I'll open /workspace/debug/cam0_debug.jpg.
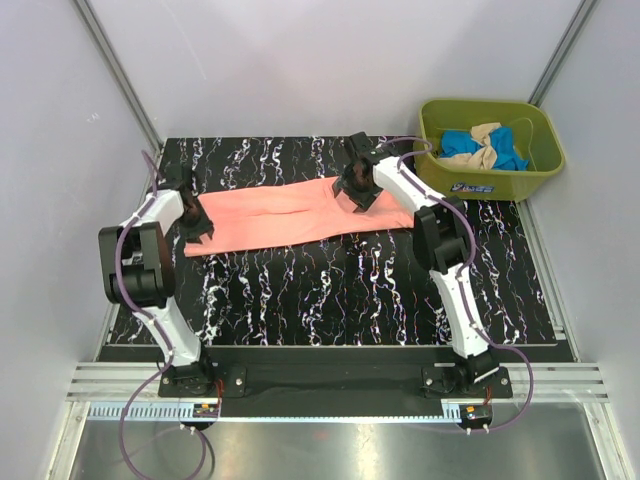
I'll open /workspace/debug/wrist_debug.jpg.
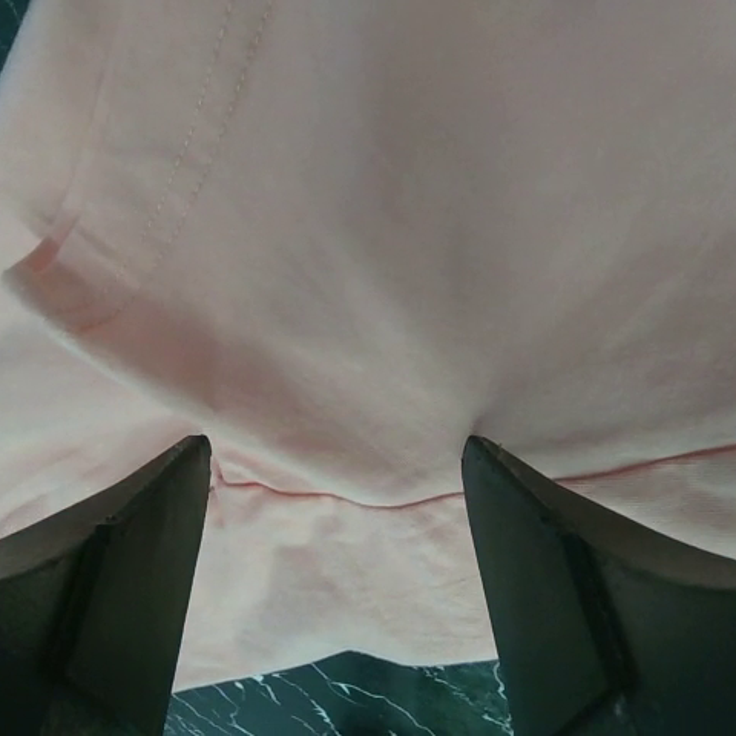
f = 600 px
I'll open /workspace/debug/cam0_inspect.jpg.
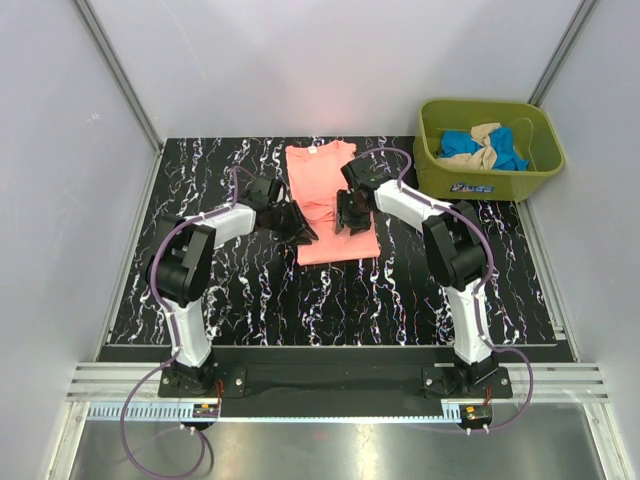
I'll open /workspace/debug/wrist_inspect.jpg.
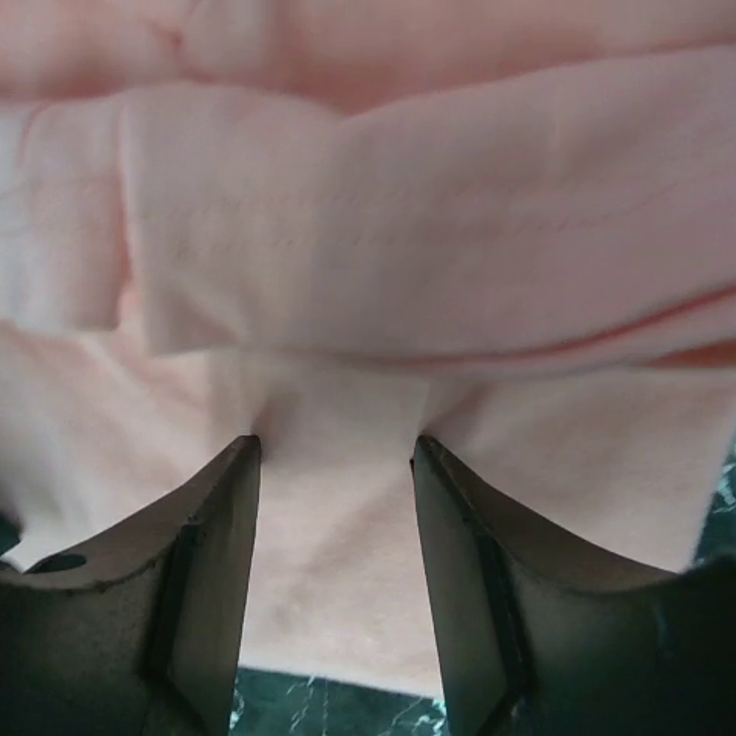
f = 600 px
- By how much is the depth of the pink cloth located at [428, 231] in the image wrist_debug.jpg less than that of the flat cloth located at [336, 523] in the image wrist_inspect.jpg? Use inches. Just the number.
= 1.2
